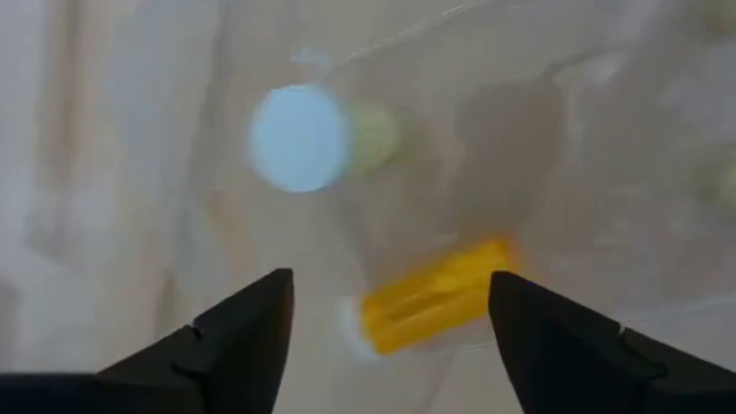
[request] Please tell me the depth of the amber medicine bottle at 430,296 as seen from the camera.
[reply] 15.8 cm
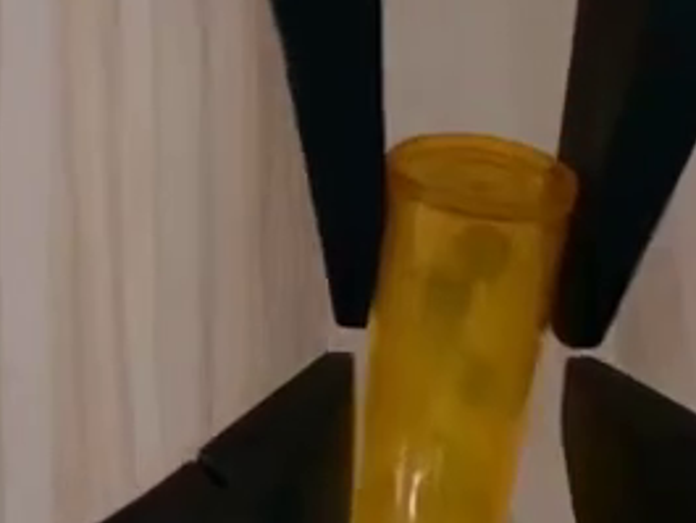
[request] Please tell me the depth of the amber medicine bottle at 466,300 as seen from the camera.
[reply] 9.6 cm
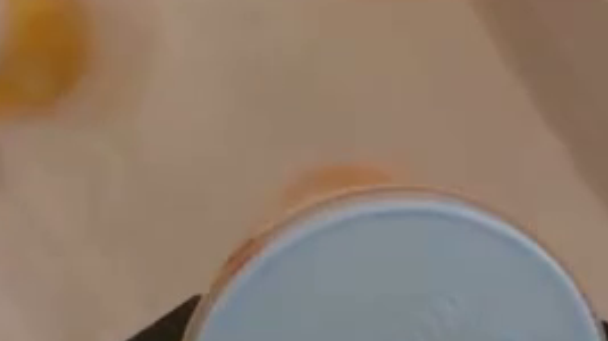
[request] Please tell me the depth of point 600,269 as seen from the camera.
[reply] 19.3 cm
